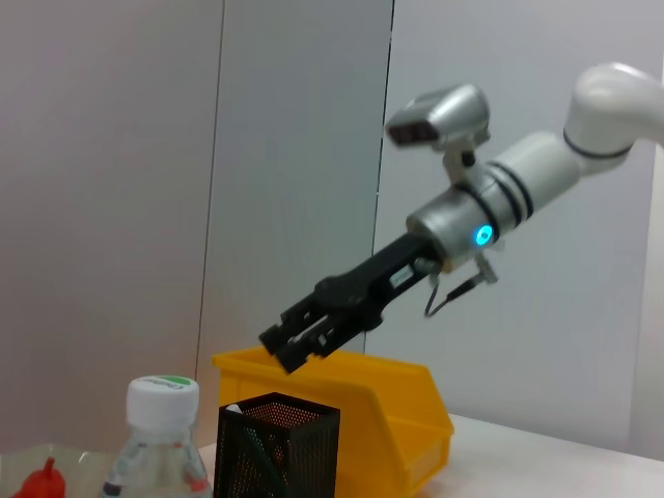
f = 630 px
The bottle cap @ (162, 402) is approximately 3.1 cm in width.
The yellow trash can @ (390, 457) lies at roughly 55.7 cm from the camera.
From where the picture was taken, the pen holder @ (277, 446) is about 47.1 cm away.
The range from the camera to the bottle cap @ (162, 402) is 28.4 cm.
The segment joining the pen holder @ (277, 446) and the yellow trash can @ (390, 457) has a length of 13.1 cm.
